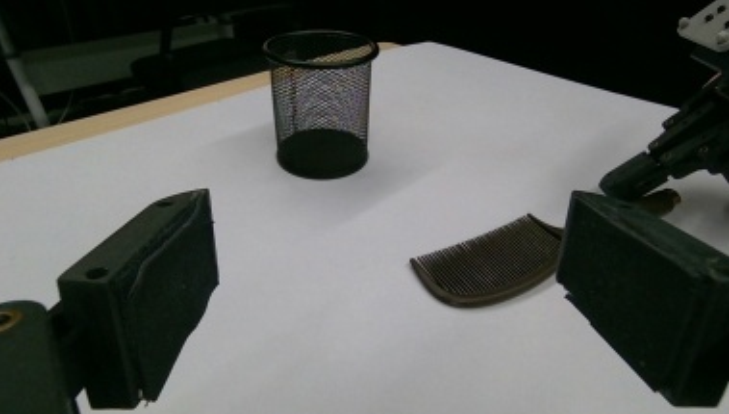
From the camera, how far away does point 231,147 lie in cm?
39.5

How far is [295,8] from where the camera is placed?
124.8 centimetres

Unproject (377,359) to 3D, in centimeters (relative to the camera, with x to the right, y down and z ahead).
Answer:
(0.7, 8.1, 22.1)

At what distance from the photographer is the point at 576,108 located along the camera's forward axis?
0.499 meters

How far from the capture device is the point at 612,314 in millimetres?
88

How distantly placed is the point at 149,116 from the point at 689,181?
558mm

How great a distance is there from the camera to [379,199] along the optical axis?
0.336m

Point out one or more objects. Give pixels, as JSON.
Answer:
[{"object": "mesh cup", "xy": [324, 101]}]

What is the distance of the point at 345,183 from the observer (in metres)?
0.353

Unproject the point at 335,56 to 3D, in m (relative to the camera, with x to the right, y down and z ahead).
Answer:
(-0.025, -0.129, 0.359)

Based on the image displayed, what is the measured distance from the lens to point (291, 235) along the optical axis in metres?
0.296

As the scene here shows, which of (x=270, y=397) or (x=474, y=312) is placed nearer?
(x=270, y=397)

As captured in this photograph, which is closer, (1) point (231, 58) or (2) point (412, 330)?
(2) point (412, 330)

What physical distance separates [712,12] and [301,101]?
27.5cm

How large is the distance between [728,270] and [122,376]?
100mm

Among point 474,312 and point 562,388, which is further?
point 474,312

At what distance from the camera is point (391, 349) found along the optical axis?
225 mm

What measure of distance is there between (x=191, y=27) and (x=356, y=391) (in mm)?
1629
